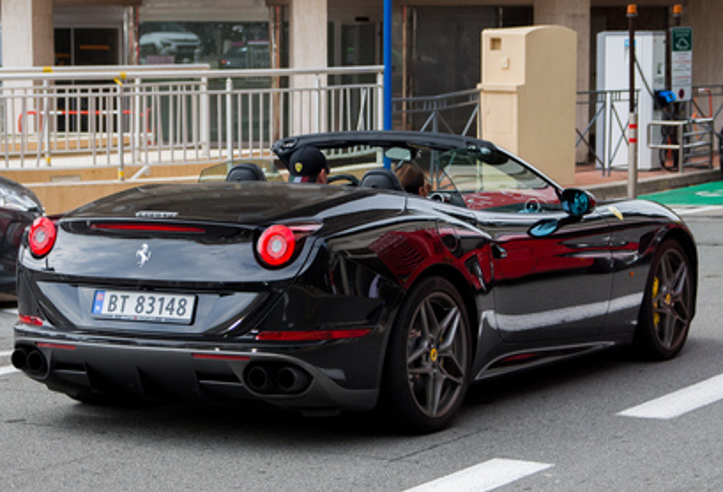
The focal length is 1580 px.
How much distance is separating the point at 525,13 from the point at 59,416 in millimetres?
30729

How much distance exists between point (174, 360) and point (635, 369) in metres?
3.30

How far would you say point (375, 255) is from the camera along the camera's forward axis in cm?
666

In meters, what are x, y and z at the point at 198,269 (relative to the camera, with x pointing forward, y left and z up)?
(6.54, 0.67, -0.10)

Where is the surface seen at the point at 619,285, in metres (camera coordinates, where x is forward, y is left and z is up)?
(8.50, -1.39, -0.21)

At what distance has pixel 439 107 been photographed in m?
24.8

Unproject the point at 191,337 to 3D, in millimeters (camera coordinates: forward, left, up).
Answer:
(6497, 696, -373)

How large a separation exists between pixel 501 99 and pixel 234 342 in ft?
50.7

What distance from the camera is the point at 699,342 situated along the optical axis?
9.80 m

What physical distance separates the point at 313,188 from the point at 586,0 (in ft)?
87.0

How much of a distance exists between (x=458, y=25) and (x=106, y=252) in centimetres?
3068

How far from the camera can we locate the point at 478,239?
7311mm

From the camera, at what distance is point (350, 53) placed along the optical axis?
115ft

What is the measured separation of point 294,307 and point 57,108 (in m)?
11.4

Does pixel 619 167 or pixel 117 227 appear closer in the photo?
pixel 117 227

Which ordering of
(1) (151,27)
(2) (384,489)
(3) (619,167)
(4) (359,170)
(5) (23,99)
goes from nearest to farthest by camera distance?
(2) (384,489) → (4) (359,170) → (5) (23,99) → (3) (619,167) → (1) (151,27)

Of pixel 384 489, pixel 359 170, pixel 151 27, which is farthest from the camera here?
pixel 151 27

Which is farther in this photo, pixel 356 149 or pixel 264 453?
pixel 356 149

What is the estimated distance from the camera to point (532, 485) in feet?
20.0

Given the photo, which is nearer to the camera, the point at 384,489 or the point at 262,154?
the point at 384,489

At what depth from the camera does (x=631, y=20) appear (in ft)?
73.7

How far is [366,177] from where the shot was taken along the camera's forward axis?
7512mm

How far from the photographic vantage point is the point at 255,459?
658cm
